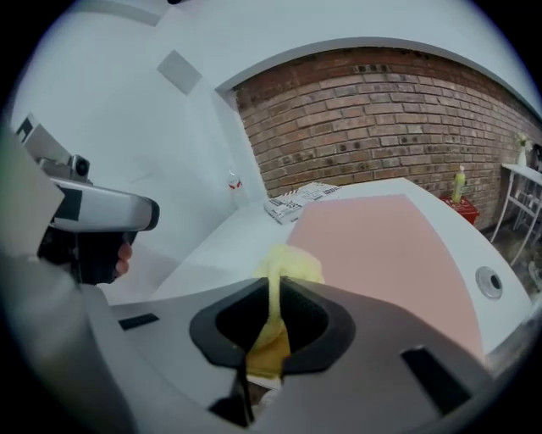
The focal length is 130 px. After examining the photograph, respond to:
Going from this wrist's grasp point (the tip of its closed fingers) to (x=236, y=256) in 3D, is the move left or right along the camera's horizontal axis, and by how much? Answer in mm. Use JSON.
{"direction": "left", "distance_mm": 88}

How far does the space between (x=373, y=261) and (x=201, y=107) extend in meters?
0.862

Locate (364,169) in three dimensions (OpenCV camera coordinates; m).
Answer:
(0.510, -0.258, 0.606)

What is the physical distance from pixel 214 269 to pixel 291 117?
2.527 feet

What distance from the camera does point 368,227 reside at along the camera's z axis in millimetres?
180

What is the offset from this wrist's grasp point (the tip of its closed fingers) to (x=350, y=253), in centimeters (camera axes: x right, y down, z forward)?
(11.1, -0.3, 4.9)

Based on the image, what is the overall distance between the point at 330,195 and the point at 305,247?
0.875ft

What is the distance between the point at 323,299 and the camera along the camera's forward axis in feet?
0.215

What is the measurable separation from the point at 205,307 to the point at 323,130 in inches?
30.86

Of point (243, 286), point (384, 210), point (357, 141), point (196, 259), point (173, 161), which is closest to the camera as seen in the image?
point (243, 286)

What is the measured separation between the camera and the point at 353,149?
576mm

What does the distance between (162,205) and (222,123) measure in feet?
1.561

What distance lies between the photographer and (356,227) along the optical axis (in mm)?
190

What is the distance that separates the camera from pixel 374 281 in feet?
0.356

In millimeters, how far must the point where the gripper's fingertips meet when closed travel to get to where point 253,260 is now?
190

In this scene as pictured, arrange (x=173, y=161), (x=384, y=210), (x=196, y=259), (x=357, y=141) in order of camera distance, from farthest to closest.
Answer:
(x=357, y=141) > (x=173, y=161) > (x=196, y=259) > (x=384, y=210)

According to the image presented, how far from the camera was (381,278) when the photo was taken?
0.108 meters

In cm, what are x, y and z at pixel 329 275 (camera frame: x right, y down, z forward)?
(6.8, 7.1, 13.9)

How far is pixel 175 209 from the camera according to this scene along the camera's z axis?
0.435 metres

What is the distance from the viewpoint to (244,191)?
0.627m

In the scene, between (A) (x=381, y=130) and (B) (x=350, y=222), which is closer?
(B) (x=350, y=222)

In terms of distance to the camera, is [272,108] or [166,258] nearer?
[166,258]

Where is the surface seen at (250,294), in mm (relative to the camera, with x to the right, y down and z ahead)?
(-16, 53, 77)

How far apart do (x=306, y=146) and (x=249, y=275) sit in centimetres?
68.5

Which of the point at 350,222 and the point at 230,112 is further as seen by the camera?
the point at 230,112

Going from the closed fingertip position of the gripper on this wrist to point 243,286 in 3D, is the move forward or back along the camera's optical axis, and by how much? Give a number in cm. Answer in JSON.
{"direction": "back", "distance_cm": 2.0}

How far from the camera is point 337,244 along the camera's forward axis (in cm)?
17.6
